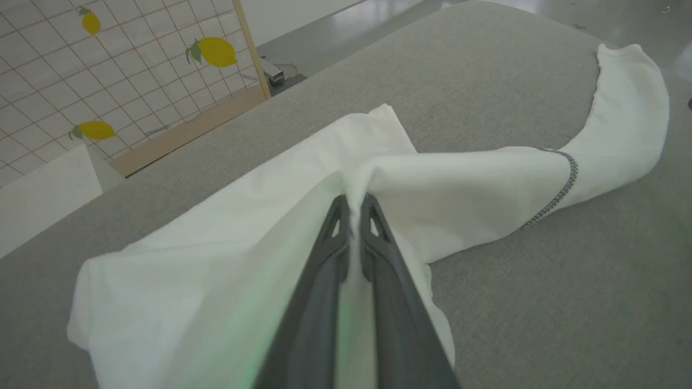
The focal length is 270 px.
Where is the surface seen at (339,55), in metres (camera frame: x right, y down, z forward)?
(-0.019, -0.502, 1.027)

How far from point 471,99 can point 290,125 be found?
19.7 cm

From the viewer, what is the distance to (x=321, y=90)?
12.50 inches

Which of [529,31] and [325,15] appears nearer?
[529,31]

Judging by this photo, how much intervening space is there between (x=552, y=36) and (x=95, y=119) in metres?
0.895

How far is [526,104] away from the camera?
10.84 inches

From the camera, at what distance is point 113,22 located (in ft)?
1.655

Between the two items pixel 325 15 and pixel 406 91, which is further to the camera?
pixel 325 15

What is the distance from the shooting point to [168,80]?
0.640 metres

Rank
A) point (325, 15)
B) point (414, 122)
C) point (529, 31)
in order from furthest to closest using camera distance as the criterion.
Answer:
point (325, 15)
point (529, 31)
point (414, 122)

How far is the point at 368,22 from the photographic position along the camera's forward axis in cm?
117.2

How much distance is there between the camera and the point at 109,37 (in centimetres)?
51.2

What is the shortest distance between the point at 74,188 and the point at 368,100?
0.634m

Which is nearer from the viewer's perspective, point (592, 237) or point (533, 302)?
point (533, 302)

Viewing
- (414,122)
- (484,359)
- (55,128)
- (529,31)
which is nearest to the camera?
(484,359)

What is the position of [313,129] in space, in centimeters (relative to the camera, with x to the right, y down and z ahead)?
(-3.2, -5.7, 27.2)

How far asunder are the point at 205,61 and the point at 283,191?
63.7 centimetres

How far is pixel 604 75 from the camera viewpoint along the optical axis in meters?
0.299

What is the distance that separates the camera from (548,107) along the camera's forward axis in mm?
272

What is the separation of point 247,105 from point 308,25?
1.612ft

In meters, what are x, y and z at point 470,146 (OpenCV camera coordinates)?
(0.115, -0.035, 0.243)

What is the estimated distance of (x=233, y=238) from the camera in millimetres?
192

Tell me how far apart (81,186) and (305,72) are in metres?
0.727
